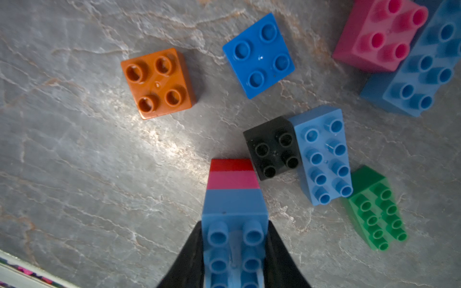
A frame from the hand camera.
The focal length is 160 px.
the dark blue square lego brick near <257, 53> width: 3.1 cm
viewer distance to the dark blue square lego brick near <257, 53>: 9.1 cm
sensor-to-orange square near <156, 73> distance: 9.0 cm
